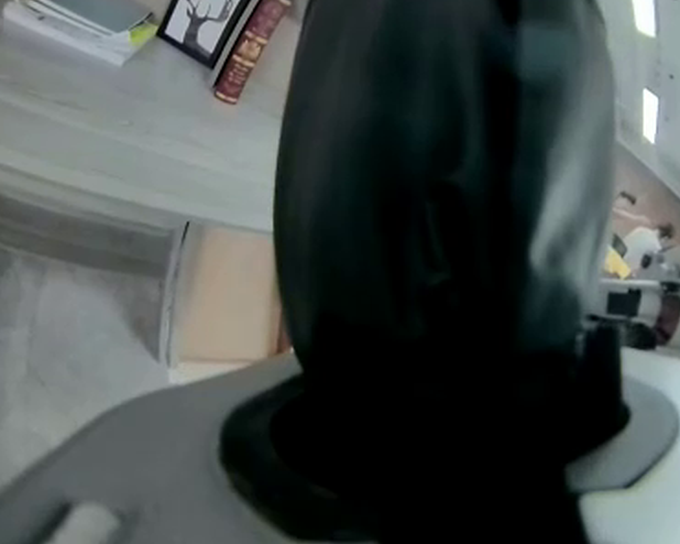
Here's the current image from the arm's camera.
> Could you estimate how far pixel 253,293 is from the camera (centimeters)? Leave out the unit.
50.7
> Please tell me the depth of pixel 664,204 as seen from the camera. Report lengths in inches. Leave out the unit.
98.5
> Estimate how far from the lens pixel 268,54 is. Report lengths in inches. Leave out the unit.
21.3
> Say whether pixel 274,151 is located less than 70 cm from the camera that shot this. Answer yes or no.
yes
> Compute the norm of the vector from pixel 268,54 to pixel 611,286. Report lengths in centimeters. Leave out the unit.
76.2
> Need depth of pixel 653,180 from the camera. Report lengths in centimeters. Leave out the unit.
255.6
